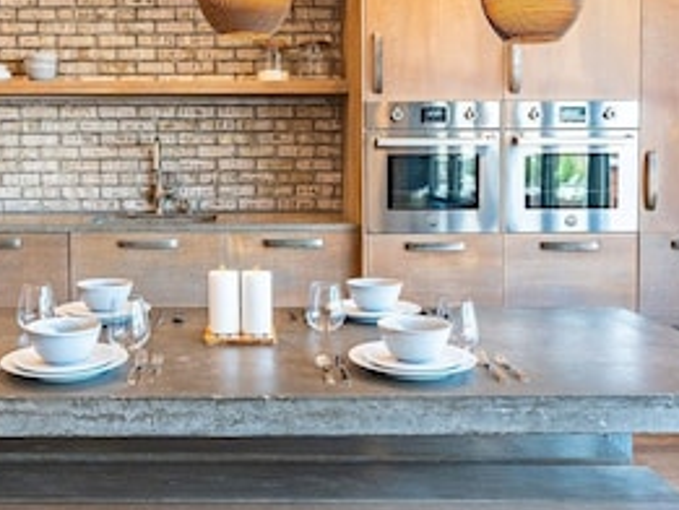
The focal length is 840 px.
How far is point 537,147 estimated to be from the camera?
396 centimetres

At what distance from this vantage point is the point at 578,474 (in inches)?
82.6

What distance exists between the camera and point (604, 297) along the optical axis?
408cm

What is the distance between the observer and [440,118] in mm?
3899

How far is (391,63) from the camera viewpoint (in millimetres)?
3861

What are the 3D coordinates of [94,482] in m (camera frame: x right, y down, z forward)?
(-0.57, 0.53, 1.95)

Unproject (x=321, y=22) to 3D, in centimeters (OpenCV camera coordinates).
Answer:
(-11, -124, 442)

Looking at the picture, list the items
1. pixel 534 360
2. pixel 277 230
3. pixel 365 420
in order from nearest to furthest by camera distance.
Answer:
pixel 365 420
pixel 534 360
pixel 277 230

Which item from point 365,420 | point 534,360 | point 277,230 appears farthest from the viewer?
point 277,230

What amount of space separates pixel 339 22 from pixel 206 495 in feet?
10.3

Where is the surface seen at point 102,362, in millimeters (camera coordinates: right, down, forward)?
(-504, 226, 1751)

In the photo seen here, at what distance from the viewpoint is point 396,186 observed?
393 cm

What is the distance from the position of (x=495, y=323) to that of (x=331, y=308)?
20.1 inches

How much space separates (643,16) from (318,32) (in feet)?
5.15

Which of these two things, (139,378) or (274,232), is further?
(274,232)

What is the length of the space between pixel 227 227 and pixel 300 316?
1.58 meters

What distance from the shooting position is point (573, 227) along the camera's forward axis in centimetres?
403

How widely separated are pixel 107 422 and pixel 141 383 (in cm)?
12

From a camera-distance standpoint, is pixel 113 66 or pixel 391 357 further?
pixel 113 66

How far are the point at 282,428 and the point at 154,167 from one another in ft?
9.91

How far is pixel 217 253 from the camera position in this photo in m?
3.91

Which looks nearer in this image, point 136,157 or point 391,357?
point 391,357

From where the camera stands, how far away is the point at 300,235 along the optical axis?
3.96m
